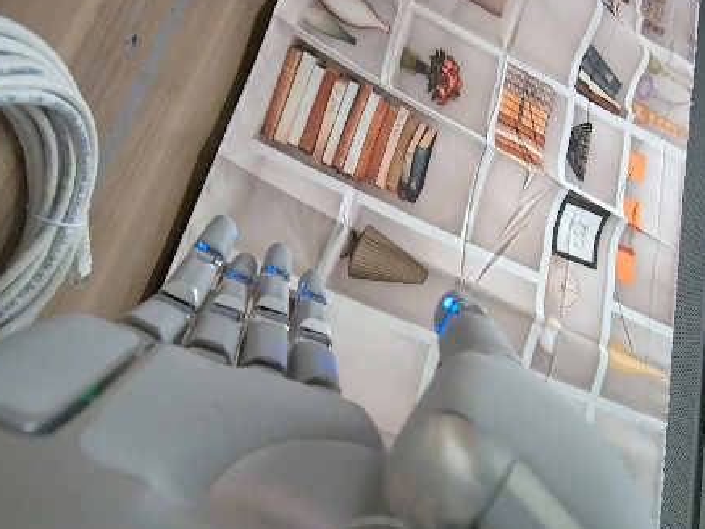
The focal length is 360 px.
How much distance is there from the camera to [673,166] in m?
0.770

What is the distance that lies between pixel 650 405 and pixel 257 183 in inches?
29.22

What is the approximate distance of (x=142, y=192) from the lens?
325mm

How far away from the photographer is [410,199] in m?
0.563

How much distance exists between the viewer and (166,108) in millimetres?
314

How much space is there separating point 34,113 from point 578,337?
71.5 cm

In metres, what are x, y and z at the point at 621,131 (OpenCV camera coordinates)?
(0.530, -0.242, 0.755)

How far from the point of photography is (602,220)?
2.225ft

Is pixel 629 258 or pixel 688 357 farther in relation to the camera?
pixel 688 357

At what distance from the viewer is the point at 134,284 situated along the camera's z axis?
15.29 inches

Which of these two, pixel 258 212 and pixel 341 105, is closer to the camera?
pixel 258 212

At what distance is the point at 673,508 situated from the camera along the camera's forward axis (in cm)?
104.9

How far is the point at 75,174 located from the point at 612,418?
2.551 ft

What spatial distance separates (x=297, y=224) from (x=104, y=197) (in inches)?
10.35

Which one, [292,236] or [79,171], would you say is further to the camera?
[292,236]

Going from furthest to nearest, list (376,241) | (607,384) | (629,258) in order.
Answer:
(629,258) > (607,384) > (376,241)

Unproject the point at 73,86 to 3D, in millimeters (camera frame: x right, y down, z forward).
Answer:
(-126, -74, 157)

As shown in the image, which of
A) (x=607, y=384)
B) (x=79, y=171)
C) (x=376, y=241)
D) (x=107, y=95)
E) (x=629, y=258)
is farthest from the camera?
(x=629, y=258)

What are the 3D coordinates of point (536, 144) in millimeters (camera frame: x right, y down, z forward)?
(322, -195, 663)

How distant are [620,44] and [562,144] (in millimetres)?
287

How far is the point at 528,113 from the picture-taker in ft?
2.216

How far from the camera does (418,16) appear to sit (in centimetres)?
62.7

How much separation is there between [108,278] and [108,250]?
0.108 ft
